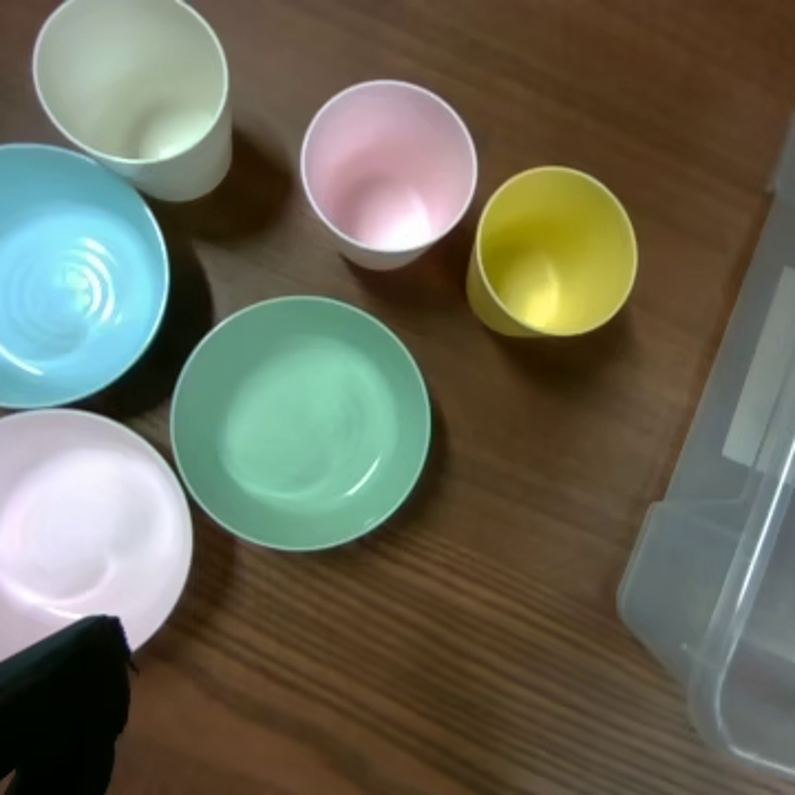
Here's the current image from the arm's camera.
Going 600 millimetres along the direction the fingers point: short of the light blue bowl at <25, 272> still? No
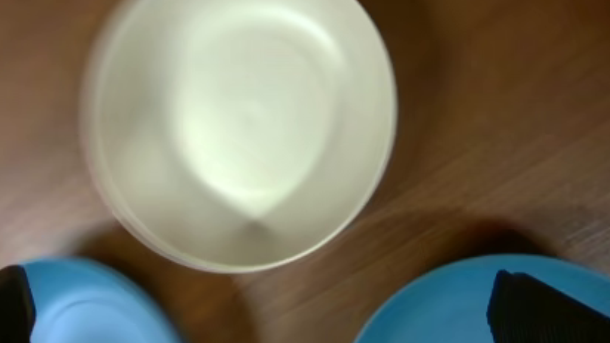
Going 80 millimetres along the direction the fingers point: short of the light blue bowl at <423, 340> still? Yes
